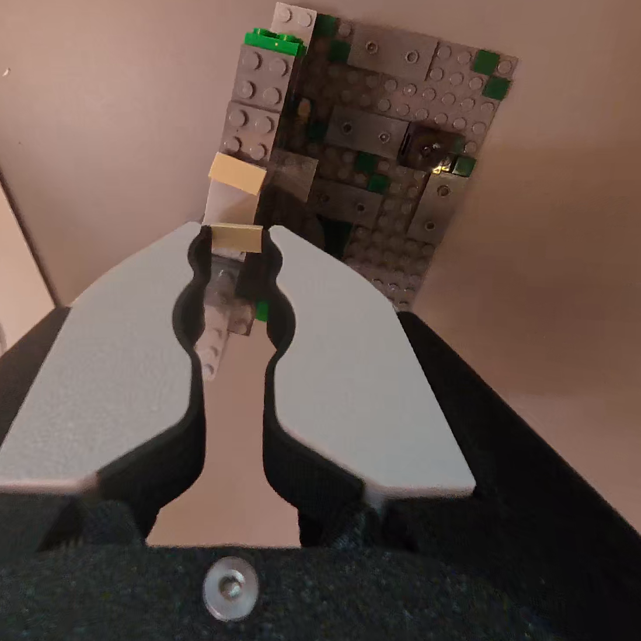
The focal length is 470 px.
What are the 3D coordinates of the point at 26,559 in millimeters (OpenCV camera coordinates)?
(-34, 27, 53)

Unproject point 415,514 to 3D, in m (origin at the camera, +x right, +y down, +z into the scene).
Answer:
(0.011, 0.024, 0.067)

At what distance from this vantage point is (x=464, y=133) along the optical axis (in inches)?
8.12

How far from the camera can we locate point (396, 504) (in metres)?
0.07

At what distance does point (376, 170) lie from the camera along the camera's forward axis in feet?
0.70

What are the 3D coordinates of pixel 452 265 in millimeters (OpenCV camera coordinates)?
(61, -29, 240)

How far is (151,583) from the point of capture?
0.05 meters

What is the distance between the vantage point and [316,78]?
7.56 inches

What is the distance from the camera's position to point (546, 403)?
0.28 metres

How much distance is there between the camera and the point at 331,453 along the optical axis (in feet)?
0.23

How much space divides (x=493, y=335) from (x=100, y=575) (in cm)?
23.5

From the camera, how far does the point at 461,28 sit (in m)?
0.19

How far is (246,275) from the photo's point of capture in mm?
159
